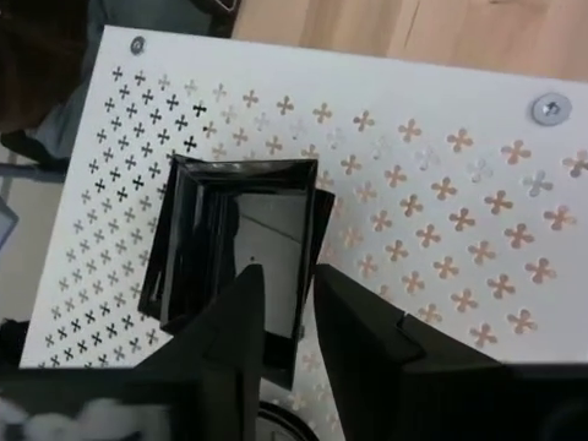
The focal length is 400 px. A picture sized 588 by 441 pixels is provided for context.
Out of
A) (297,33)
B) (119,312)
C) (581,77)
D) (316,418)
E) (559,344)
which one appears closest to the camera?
(559,344)

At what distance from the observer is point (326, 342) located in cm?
9.5

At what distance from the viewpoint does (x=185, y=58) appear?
0.579 feet

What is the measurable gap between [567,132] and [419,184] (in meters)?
0.043

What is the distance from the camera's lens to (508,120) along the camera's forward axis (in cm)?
12.7

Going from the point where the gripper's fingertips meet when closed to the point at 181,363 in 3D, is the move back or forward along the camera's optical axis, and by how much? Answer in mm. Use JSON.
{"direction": "back", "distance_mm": 53}

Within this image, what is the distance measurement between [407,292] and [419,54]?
21.5 cm

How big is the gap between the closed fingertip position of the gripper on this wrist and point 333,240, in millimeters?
40

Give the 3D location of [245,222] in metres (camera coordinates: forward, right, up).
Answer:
(0.141, -0.017, -0.001)

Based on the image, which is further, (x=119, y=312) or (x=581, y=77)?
(x=581, y=77)

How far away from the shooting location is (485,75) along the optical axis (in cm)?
13.1

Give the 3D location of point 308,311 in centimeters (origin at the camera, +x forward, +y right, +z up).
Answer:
(14.8, 0.5, -3.4)

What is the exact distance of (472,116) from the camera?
131 mm

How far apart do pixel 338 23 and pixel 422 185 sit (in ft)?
0.749

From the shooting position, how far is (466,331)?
5.07 inches

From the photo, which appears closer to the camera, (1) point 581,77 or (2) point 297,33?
(1) point 581,77

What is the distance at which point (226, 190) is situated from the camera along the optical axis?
143 mm

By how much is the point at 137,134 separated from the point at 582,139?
173 mm

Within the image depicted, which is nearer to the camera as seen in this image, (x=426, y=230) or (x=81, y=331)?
(x=426, y=230)

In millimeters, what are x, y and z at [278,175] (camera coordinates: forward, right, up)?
(130, -5, 15)

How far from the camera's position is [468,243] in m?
0.130

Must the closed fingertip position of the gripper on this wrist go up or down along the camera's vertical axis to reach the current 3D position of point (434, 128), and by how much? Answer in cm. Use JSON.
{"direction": "up", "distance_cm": 4.9}

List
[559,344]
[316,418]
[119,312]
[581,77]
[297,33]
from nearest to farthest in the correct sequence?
[559,344]
[316,418]
[119,312]
[581,77]
[297,33]

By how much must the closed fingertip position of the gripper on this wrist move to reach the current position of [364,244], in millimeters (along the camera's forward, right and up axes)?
(32, 24, 10)

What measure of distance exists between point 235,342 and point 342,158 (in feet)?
0.317

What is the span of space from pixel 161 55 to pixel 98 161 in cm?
6.1

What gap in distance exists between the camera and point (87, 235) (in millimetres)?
195
